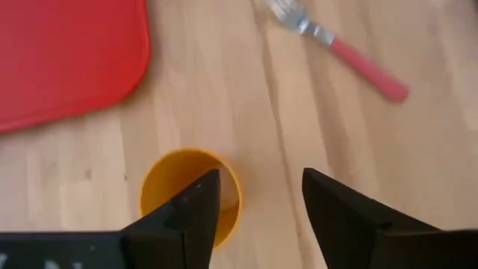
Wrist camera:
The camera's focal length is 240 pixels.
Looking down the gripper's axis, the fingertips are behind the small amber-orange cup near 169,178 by 10 centimetres.
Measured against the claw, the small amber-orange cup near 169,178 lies left.
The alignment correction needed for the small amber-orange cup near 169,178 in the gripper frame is 8 centimetres to the left and 6 centimetres down.
